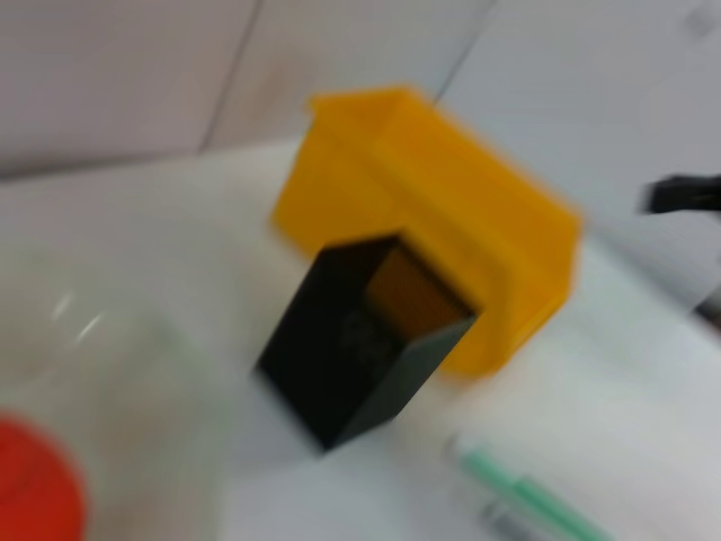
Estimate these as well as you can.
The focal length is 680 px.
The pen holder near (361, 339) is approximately 118 millimeters in width.
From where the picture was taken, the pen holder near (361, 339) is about 360 millimeters away.
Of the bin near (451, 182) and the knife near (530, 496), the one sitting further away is the bin.
